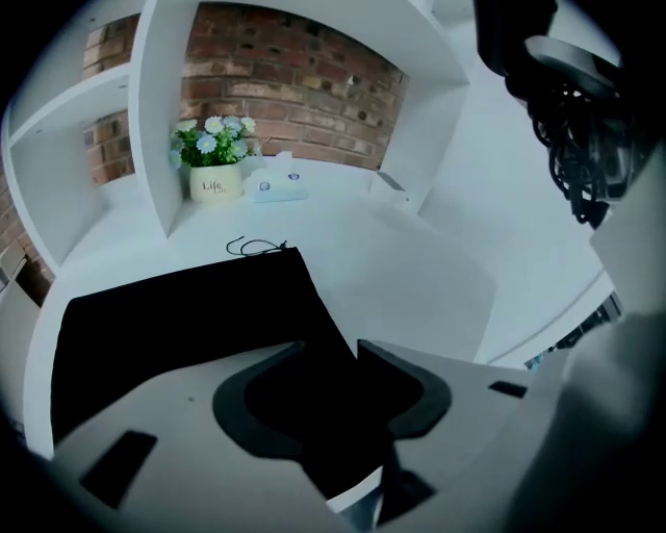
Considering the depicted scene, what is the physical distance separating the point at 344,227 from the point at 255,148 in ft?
0.890

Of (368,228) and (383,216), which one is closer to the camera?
(368,228)

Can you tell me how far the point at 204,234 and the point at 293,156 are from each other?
1.387 feet

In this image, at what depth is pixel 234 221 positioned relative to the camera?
256mm

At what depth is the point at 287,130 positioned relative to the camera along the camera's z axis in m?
0.398

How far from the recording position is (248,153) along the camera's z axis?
0.289 metres

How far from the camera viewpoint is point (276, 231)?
265 millimetres

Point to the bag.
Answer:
[177, 312]

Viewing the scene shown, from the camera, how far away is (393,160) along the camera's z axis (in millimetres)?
544

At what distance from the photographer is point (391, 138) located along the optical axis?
514 mm

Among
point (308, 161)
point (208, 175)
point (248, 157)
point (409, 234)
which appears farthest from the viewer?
point (308, 161)

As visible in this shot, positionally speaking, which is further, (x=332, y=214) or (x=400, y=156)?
(x=400, y=156)

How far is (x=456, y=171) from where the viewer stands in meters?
0.385

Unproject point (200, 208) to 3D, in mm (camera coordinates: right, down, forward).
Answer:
(-271, -118, 256)

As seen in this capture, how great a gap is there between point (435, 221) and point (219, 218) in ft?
2.120

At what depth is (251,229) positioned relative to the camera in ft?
0.830

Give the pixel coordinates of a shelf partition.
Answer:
(156, 125)

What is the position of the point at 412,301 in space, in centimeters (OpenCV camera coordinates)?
(12.6, 5.6, 22.7)

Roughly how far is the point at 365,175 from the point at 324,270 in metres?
0.533
